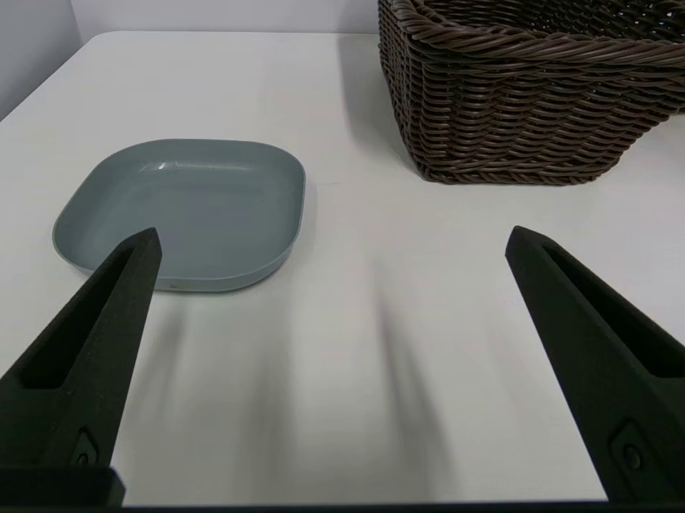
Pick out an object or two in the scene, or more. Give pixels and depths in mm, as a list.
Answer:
- basket (526, 107): 288 mm
- grey plate (184, 206): 295 mm

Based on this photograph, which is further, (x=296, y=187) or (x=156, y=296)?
(x=296, y=187)

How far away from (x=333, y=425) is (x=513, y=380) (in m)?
0.086

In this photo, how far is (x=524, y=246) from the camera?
0.117 metres

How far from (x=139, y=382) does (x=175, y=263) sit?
78 millimetres

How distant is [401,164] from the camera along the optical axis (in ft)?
1.168

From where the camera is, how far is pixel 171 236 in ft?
0.895

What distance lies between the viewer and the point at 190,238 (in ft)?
0.896

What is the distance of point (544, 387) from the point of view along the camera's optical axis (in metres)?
0.215

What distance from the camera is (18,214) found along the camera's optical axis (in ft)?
0.920

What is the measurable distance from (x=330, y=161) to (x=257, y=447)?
0.229 meters

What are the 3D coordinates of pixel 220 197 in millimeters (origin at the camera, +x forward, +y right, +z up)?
(306, -83, 40)

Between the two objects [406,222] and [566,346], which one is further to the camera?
[406,222]

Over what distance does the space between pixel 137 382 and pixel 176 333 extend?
3.1 centimetres

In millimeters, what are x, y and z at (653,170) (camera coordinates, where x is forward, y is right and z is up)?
(374, 240, 66)

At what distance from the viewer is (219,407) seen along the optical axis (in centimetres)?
19.3

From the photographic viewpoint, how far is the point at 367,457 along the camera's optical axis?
0.182 meters
